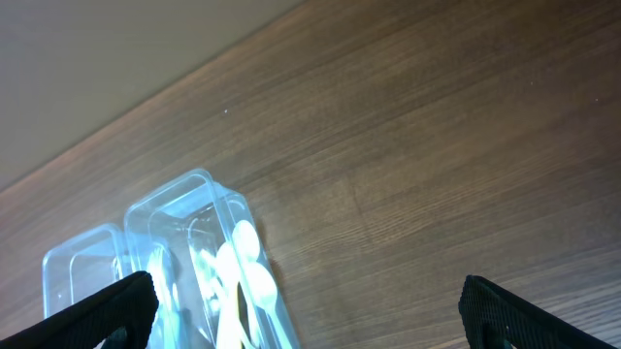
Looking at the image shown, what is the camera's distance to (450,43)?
414 mm

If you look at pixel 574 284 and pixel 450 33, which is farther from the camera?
pixel 450 33

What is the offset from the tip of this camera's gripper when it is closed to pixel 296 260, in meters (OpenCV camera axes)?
(-0.014, 0.078, 0.315)

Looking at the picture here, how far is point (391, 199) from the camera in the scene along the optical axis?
392 millimetres

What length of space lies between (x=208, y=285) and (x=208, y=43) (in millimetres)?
374

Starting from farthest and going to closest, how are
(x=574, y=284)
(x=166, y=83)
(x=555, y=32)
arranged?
1. (x=166, y=83)
2. (x=555, y=32)
3. (x=574, y=284)

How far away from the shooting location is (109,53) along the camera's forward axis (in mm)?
458

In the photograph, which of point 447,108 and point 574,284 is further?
point 447,108

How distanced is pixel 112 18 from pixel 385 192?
42.6 centimetres

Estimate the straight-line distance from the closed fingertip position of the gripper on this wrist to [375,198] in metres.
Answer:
0.315

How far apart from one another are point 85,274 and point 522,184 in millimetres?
595

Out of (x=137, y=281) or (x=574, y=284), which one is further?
(x=574, y=284)

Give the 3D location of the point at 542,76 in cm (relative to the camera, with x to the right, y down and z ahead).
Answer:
(28.0, -11.6, 37.1)

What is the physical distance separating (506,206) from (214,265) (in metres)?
0.377

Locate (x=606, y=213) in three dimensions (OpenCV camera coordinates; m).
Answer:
(0.310, 0.042, 0.323)

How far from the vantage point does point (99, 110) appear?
0.544 m

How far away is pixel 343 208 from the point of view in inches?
16.02

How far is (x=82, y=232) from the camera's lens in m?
0.530

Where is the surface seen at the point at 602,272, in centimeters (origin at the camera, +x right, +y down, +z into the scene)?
(29.6, 10.0, 31.4)

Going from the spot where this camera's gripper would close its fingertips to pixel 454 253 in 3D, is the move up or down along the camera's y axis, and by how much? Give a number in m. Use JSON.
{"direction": "down", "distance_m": 0.057}

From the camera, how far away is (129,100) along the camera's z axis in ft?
1.800

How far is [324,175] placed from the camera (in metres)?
0.425

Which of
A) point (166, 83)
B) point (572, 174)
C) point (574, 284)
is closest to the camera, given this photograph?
point (574, 284)

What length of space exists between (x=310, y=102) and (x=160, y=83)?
27.8cm

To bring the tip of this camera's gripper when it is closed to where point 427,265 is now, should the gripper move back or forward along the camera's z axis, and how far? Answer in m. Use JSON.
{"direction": "forward", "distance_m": 0.268}

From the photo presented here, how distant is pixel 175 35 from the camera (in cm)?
47.1

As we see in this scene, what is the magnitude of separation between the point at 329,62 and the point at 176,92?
27.0cm
